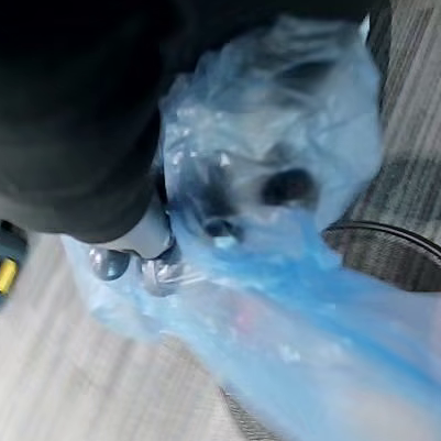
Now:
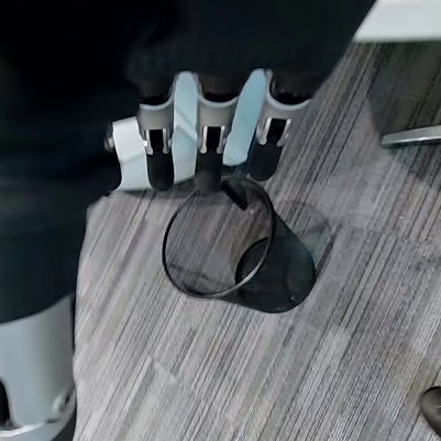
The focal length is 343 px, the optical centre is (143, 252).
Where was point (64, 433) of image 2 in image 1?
on the gripper
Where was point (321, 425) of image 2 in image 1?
out of view
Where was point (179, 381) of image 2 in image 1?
out of view
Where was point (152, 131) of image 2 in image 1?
moved
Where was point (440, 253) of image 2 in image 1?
out of view
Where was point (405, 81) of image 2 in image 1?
out of view
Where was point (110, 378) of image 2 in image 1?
out of view
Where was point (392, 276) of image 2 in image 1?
out of view
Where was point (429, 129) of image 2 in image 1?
out of view
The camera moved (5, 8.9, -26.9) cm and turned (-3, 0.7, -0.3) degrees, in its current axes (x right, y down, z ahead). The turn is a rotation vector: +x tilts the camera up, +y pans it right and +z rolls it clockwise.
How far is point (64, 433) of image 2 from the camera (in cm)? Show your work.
Same point in image 1: it moves with the camera, so can't triangulate
Depth by eye ≈ 8.1 cm
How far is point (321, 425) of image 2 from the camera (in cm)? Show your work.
Same point in image 1: out of view, so can't triangulate
Depth by eye ≈ 59.5 cm
